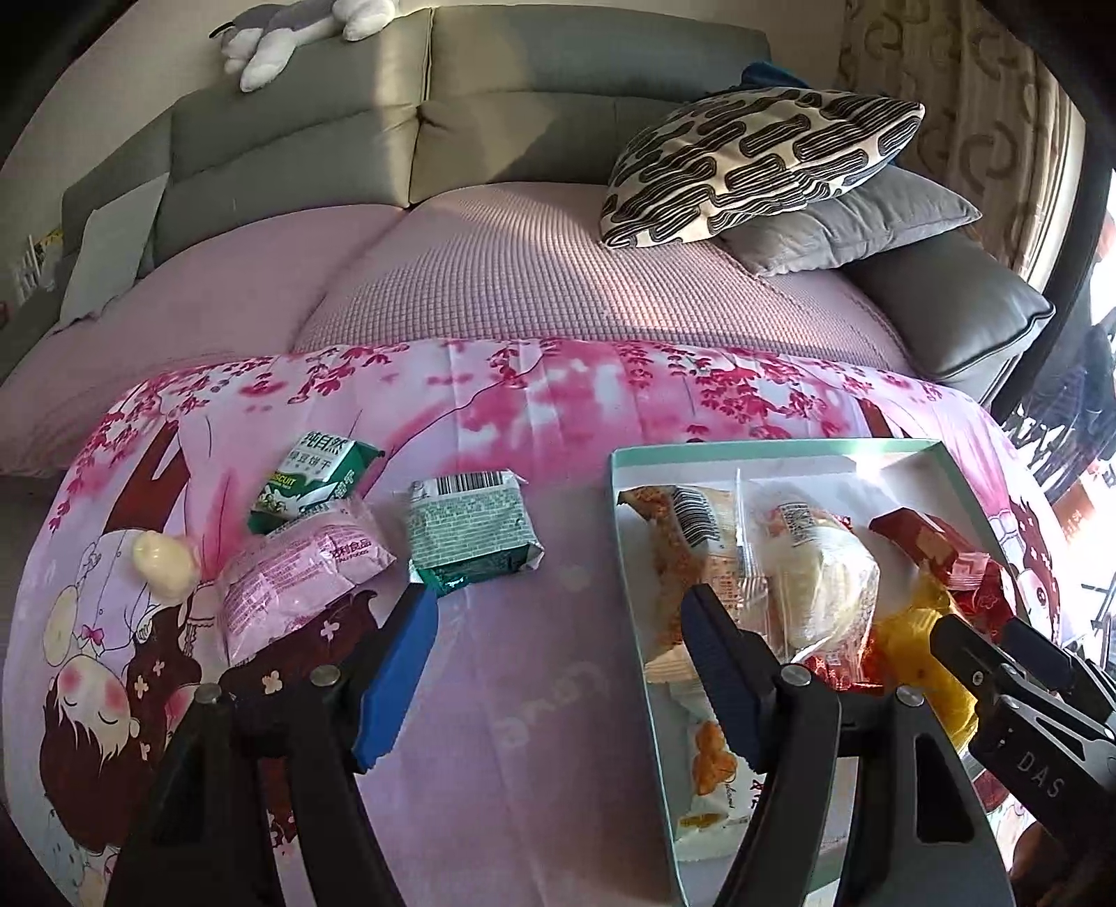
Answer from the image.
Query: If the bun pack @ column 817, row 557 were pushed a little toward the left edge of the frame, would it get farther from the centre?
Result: no
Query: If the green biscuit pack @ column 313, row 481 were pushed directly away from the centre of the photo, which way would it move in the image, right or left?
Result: left
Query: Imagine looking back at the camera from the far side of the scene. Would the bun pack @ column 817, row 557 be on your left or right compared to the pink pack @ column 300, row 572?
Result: left
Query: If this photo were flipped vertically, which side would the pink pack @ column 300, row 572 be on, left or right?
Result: left
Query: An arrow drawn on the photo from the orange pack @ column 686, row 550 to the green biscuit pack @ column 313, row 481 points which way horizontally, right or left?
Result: left
